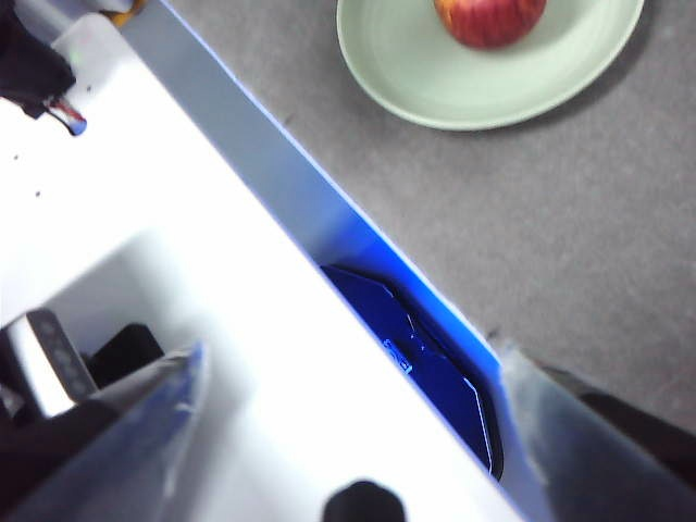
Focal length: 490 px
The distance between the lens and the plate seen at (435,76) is 0.35m.
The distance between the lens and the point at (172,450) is 0.11m.
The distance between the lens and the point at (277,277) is 0.35m.
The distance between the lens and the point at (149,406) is 0.10m.
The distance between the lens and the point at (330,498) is 0.11m.
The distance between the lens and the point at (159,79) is 0.43m.
